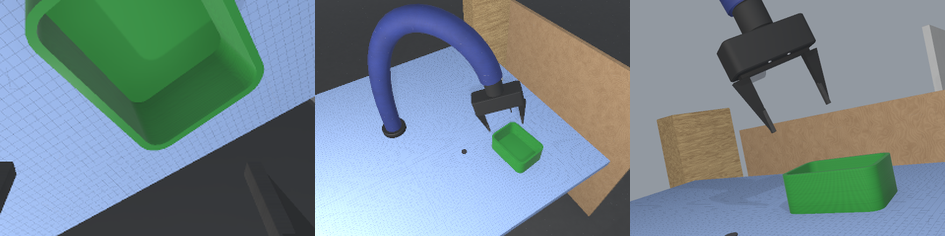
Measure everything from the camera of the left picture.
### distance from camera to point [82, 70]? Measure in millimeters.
214mm

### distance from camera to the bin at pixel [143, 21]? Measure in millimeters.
248mm

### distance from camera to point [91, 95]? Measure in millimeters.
207mm

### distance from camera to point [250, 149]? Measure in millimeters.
730mm

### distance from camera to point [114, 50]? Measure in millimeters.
256mm

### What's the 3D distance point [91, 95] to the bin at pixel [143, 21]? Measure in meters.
0.081m

